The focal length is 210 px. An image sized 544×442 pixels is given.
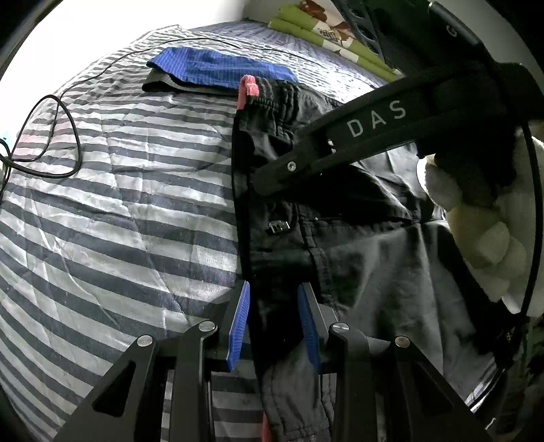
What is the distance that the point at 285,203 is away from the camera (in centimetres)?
16.3

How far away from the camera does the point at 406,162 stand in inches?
9.95

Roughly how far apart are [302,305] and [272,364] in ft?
0.153

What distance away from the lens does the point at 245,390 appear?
101mm

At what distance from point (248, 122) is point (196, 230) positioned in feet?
0.423

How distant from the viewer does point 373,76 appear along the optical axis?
843 millimetres

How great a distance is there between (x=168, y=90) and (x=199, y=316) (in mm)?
280

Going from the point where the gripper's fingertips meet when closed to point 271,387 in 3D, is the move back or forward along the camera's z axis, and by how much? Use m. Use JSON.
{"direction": "back", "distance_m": 0.027}

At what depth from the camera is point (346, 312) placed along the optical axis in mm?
133

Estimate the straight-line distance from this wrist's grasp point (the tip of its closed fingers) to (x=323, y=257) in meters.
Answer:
0.045

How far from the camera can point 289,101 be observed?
0.216 m

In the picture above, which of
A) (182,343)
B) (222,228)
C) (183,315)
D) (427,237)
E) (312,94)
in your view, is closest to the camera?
(182,343)

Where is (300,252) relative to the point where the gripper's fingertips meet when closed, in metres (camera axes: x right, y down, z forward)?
(0.021, -0.019, 0.016)

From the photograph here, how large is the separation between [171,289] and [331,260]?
0.368 ft

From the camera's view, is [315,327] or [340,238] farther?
[340,238]

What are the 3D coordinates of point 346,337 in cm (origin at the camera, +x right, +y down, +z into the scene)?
(2.9, 4.1, 6.9)

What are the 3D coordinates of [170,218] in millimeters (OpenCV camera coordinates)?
(-73, -8, 142)

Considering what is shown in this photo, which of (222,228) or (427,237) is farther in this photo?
(427,237)

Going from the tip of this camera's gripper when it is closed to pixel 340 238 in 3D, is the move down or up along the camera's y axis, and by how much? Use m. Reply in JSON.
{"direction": "up", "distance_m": 0.028}

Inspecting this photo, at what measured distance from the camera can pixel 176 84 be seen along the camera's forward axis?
0.211 metres

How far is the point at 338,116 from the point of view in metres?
0.082

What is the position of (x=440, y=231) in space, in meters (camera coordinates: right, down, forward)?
(0.202, 0.002, 0.191)

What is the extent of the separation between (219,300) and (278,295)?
0.038 m

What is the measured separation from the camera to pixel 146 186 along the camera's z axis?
5.80 inches

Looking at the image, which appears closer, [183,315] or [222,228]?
[183,315]

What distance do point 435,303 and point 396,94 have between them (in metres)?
0.186

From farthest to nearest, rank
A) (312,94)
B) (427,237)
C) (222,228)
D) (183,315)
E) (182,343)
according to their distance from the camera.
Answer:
(312,94) → (427,237) → (222,228) → (183,315) → (182,343)
